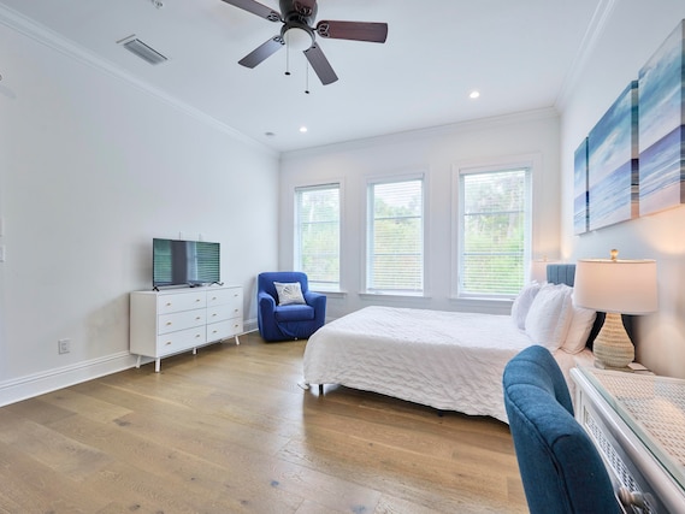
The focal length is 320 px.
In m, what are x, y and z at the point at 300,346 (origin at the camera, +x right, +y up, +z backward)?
(-0.55, -1.17, -4.19)

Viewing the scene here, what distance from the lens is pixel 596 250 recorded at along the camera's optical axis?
2.53 meters

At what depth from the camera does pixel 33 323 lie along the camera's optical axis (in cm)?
267

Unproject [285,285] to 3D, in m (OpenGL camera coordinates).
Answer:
(-0.84, -0.43, -4.72)

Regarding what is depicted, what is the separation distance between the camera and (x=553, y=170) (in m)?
3.88

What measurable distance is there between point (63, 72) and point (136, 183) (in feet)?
3.54

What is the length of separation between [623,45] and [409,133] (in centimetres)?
273

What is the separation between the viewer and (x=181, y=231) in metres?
3.94

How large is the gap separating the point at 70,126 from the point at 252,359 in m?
2.86

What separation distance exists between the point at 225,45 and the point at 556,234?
13.5 ft

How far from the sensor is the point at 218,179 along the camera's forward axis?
4.48 m

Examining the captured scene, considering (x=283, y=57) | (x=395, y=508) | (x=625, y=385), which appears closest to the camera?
(x=625, y=385)

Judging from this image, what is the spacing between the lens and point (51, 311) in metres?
2.78

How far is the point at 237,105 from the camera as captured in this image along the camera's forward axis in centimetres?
391

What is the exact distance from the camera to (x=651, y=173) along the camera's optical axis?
1.64 m

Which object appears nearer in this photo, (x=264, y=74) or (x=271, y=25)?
(x=271, y=25)

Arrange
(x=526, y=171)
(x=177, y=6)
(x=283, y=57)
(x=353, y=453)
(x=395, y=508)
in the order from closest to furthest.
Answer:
(x=395, y=508) < (x=353, y=453) < (x=177, y=6) < (x=283, y=57) < (x=526, y=171)

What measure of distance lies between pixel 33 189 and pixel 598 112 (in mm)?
4656

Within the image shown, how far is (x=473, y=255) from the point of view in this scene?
14.2ft

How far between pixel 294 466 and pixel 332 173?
4246mm

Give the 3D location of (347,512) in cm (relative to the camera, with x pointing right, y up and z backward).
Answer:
(2, -118, -147)

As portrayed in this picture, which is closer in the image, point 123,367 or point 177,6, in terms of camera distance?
point 177,6
